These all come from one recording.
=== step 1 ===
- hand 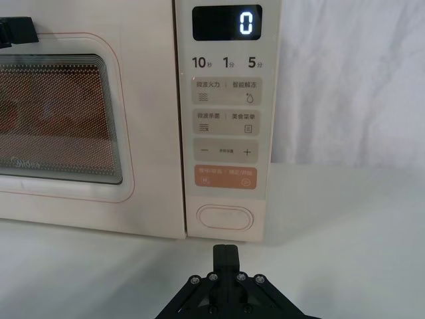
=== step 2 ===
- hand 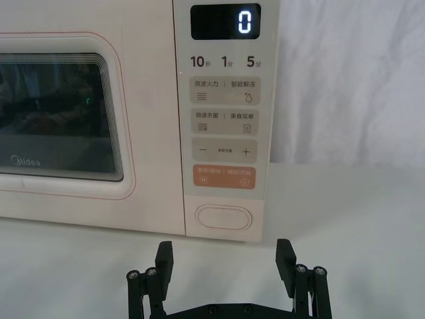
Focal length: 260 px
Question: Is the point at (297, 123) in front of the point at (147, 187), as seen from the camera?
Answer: no

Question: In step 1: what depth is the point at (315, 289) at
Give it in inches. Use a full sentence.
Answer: Relative to the camera, the point at (315, 289) sits at a depth of 9.3 inches.

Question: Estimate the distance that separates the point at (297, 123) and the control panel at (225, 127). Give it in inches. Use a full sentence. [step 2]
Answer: Measured in 3D, the distance from the point at (297, 123) to the control panel at (225, 127) is 13.7 inches.

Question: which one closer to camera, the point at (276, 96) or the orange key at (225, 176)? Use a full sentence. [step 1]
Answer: Comparing the point at (276, 96) with the orange key at (225, 176), the nearer to the camera is the orange key at (225, 176).

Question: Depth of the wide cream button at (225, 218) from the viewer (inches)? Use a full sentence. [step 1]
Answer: Judging by eye, the wide cream button at (225, 218) is 10.5 inches from the camera.

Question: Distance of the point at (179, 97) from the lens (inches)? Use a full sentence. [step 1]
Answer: Relative to the camera, the point at (179, 97) sits at a depth of 8.9 inches.

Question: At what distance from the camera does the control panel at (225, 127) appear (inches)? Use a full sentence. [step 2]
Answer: From the lens, the control panel at (225, 127) is about 8.9 inches away.

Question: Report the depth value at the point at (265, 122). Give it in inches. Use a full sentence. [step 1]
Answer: The distance between the lens and the point at (265, 122) is 8.7 inches.

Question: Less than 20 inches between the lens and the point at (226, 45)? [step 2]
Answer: yes

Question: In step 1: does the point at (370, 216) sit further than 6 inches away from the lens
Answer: yes

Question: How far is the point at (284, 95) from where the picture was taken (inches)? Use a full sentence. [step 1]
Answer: The camera is separated from the point at (284, 95) by 20.2 inches.

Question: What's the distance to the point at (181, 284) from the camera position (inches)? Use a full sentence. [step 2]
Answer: The depth of the point at (181, 284) is 9.5 inches.

